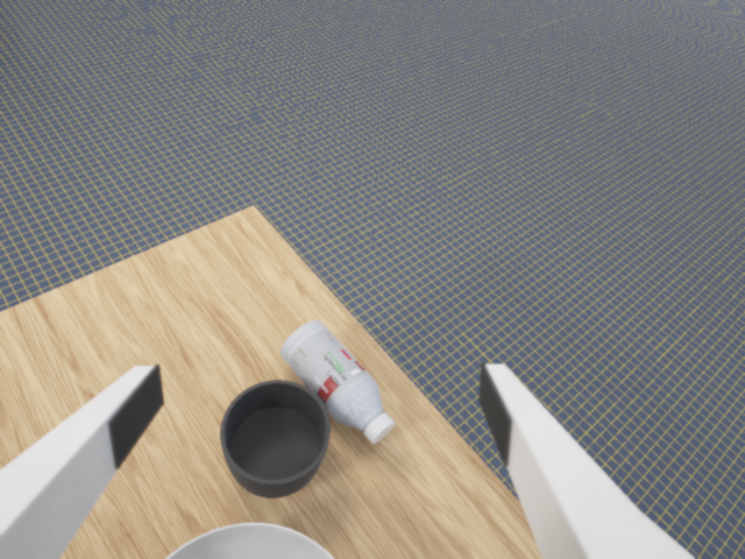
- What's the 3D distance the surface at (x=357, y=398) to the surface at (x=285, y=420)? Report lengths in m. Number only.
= 0.08
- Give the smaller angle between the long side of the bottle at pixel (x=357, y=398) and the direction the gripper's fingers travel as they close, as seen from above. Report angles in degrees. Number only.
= 49
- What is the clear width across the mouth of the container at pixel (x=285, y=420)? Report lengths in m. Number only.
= 0.09
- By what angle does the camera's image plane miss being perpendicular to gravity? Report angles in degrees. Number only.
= 39
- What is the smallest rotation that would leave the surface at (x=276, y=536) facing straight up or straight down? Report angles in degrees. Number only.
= 80
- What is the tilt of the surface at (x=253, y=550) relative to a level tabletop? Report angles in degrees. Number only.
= 62
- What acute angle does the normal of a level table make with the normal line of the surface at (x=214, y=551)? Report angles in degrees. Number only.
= 68
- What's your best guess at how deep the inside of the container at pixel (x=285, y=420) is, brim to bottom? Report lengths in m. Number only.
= 0.05
